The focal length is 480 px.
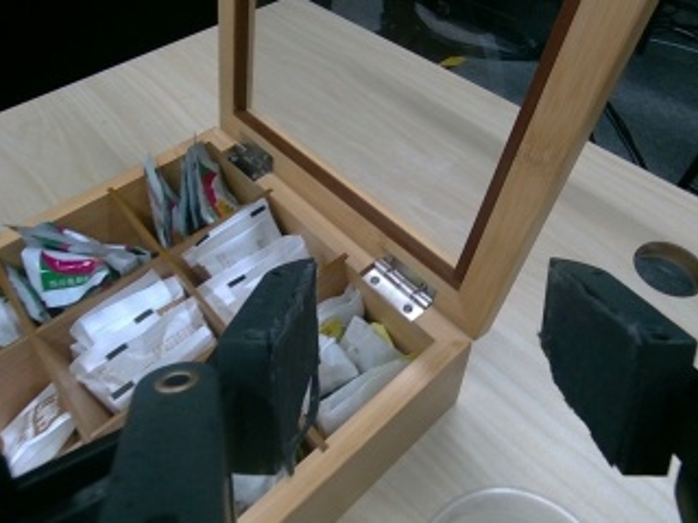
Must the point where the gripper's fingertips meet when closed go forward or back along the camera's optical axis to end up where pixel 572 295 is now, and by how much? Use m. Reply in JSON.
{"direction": "back", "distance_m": 0.028}

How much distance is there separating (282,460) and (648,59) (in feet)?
6.533

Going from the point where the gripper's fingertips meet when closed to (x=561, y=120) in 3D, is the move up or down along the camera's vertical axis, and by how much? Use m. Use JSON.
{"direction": "up", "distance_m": 0.054}

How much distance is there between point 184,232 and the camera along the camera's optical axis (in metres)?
0.278

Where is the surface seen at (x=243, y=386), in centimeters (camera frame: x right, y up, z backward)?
(-1.5, -1.9, -7.2)

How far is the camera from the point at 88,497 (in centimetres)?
6.5

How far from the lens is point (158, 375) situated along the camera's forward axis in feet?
0.229

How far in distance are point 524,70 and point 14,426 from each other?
29.2 cm

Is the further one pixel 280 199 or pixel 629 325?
pixel 280 199

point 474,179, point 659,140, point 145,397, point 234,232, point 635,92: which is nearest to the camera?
point 145,397

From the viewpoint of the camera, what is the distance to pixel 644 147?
4.294 feet

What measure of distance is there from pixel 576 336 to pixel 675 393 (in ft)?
0.061

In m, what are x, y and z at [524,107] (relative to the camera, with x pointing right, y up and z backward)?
(0.062, 0.054, -0.162)

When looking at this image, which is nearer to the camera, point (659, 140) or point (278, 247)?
point (278, 247)

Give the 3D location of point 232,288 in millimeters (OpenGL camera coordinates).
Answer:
(-61, -14, -258)

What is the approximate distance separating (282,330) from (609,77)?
13.0cm

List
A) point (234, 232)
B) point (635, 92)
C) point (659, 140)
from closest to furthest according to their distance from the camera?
point (234, 232)
point (659, 140)
point (635, 92)

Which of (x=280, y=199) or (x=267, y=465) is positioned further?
(x=280, y=199)

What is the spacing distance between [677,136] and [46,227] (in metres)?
1.588

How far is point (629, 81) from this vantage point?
150.5cm

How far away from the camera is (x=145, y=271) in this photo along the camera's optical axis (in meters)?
0.260

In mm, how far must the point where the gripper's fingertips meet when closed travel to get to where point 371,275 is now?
137

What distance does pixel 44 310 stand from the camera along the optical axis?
272 mm

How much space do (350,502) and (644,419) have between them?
20.4cm

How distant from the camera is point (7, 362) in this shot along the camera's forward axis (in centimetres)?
23.9

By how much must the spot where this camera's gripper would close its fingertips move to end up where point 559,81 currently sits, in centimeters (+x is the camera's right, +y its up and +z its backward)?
(5.0, 6.5, -3.8)

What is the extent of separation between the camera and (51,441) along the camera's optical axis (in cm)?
21.9
